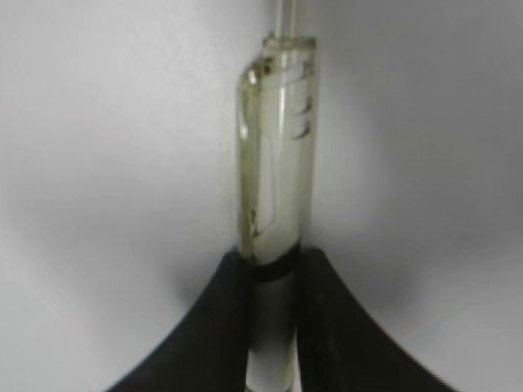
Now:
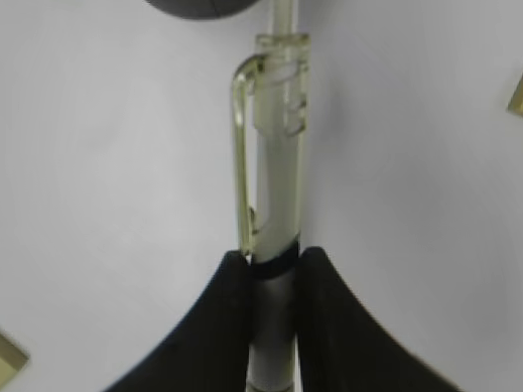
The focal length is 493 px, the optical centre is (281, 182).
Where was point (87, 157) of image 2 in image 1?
[65, 236]
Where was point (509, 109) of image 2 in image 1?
out of view
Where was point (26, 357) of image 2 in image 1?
out of view
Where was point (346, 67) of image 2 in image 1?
out of view
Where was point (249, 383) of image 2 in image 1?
moved
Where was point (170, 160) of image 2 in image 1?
[223, 181]
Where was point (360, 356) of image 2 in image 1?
on the gripper
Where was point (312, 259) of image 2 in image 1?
on the gripper
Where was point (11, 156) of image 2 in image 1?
out of view
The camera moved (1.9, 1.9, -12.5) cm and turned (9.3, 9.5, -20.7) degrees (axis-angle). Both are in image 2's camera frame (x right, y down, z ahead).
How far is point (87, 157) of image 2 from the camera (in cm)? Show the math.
Same point in image 1: (65, 236)
Lens distortion: small
Corrected for the turn = (65, 236) rotated by (-9.3, -9.5, 20.7) degrees = (-66, 220)
Parallax in x = -66 - 87 = -153 px
Pixels from centre = -66 - 281 = -347 px
Depth = (focal length · move right - pixels from centre · move ahead) / parallax = (493 · 1.9 - (-347) · (-12.5)) / (-153) = (936.7 - 4337.5) / (-153) = -3400.8 / (-153) = 22.2 cm
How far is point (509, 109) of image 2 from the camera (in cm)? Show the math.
Same point in image 1: out of view, so can't triangulate
Depth ≈ 23.1 cm
